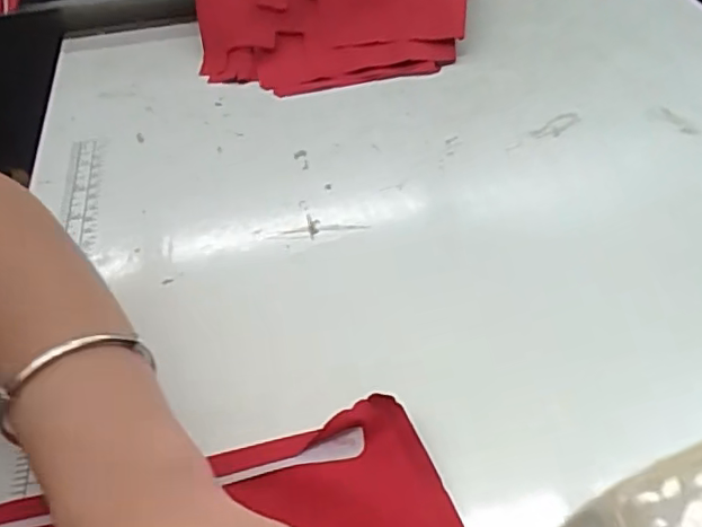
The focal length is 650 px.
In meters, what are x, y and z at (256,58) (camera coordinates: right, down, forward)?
(-0.073, -0.159, 0.498)

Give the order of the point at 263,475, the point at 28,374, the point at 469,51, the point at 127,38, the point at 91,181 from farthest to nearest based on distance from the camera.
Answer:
the point at 127,38, the point at 469,51, the point at 91,181, the point at 263,475, the point at 28,374

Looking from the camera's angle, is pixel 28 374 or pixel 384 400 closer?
pixel 28 374

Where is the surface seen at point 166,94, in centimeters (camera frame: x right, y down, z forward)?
(-13.8, -12.7, 48.7)

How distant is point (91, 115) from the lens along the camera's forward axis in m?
0.475

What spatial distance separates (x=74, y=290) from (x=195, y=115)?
0.738 ft

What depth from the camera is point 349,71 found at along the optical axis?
0.491 m

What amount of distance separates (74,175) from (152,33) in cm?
18.0

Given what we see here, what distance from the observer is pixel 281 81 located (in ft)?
1.580

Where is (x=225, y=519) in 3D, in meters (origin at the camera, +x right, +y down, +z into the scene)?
(-0.040, 0.083, 0.221)

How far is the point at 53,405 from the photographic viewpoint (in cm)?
24.6

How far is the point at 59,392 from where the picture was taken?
249 mm

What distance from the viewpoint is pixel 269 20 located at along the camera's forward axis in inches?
19.68

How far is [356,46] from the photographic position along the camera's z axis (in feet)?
1.611

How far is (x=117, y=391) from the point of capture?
0.821 ft

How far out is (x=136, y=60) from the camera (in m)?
0.518

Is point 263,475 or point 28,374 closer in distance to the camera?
point 28,374

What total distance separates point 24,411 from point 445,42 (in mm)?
379

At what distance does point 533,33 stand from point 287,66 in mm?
193

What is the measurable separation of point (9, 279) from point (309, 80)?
0.912ft

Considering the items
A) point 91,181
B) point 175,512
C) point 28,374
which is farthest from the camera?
point 91,181

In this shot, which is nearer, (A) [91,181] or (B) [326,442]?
(B) [326,442]

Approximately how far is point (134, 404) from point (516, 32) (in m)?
0.398
